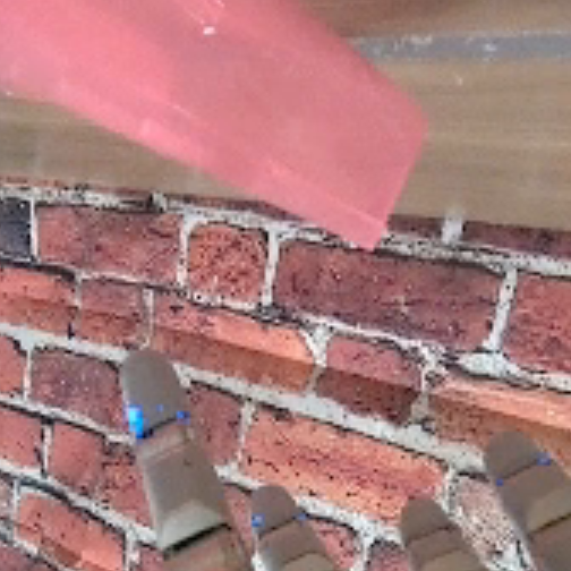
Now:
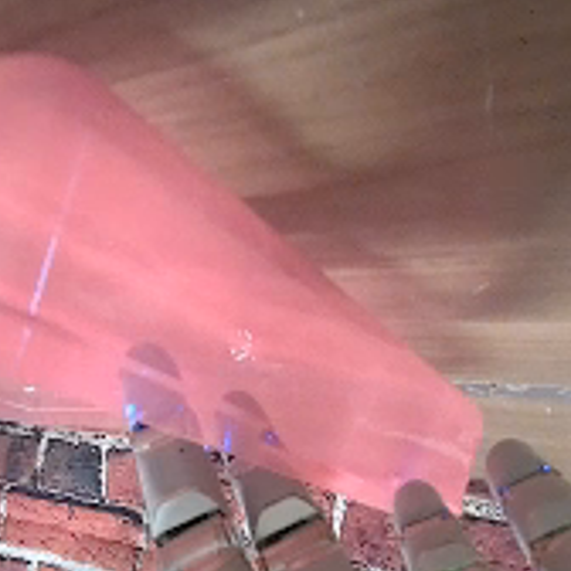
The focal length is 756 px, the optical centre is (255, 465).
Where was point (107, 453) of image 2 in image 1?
[35, 208]
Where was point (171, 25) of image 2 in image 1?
out of view
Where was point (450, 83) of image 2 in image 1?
out of view
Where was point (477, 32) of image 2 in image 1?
out of view
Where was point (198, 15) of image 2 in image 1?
out of view
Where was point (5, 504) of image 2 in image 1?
out of view
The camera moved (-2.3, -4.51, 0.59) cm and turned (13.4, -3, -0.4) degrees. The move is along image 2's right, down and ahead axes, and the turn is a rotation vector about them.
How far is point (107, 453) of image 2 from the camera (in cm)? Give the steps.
In image 1: (35, 208)
Lens distortion: small, but non-square pixels can throw off triangulation
Depth by eye ≈ 82.4 cm
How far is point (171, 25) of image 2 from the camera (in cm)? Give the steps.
In image 1: out of view, so can't triangulate
Depth by eye ≈ 12.1 cm
